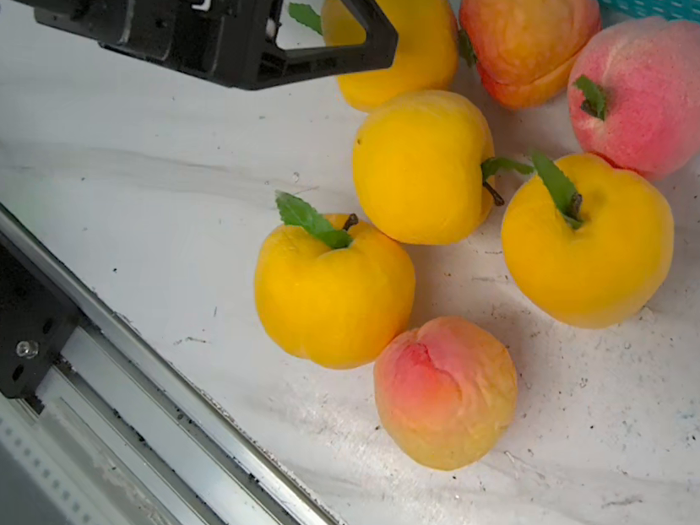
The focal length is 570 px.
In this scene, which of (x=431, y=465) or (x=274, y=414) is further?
(x=274, y=414)

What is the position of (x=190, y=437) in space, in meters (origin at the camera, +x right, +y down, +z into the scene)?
(-0.092, 0.101, 0.384)

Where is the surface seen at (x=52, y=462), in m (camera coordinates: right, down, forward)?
(-0.181, 0.121, 0.424)

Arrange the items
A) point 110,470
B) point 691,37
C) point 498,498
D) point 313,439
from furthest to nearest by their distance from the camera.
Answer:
point 110,470 > point 313,439 > point 498,498 > point 691,37

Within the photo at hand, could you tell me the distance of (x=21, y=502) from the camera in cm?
42.8

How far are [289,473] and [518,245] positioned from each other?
18.7 cm

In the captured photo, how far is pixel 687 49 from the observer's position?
22.3 centimetres

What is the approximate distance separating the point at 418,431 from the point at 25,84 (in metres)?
0.425

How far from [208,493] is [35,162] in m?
0.271

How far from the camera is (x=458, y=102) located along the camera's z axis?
27.7cm

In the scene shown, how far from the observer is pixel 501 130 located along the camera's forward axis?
330mm

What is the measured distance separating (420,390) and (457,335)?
30 mm

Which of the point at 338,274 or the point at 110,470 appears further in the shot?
the point at 110,470

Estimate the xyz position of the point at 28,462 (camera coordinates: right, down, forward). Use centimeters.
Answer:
(-19.9, 12.2, 43.4)

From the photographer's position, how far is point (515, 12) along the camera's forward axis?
0.269m

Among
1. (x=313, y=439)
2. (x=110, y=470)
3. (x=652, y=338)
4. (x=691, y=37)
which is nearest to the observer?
(x=691, y=37)

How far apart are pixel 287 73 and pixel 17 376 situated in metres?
0.323

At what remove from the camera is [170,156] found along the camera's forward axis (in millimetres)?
438

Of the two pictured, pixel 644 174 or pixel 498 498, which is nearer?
pixel 644 174

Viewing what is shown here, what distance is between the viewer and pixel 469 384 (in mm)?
245

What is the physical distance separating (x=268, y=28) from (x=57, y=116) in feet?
1.100

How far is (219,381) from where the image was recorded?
379 millimetres

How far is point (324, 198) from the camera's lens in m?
0.375
